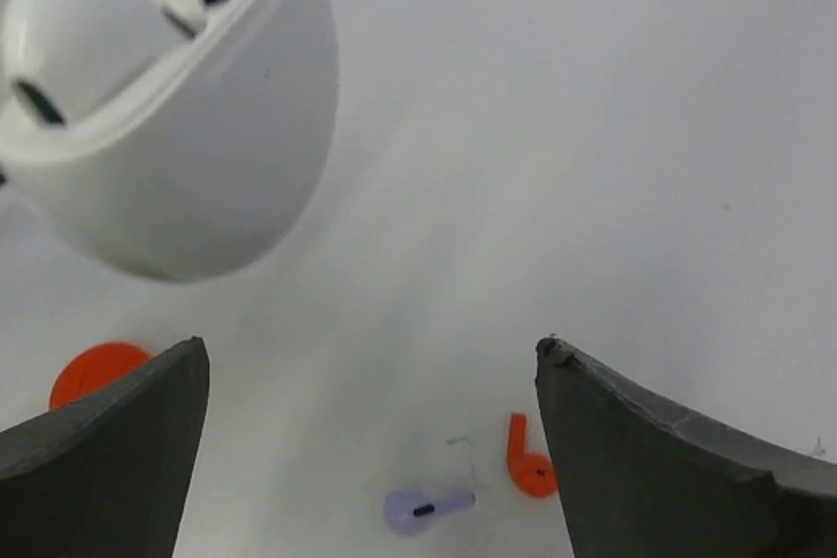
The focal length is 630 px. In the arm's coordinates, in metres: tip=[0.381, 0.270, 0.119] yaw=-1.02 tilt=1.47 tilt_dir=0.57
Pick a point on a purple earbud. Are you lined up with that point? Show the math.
Purple earbud: pixel (408, 510)
Where the gripper would land, going straight down: (371, 350)
Error right in the picture ≈ -0.004 m
Error up in the picture ≈ -0.014 m
Picture right, in the arm's axes = (cos(yaw), sin(yaw)) = (cos(-1.02), sin(-1.02)) = (0.523, -0.852)
Picture up, in the arm's axes = (-sin(yaw), cos(yaw)) = (0.852, 0.523)
Move = error right * picture right + error up * picture up = -0.004 * (0.523, -0.852) + (-0.014) * (0.852, 0.523) = (-0.014, -0.004) m
Goal = tip + move = (0.381, 0.270) + (-0.014, -0.004) = (0.367, 0.266) m
Distance to move = sqrt((-0.014)^2 + (-0.004)^2) = 0.015 m
Lined up (within 0.02 m)? 0.015 < 0.02, so yes
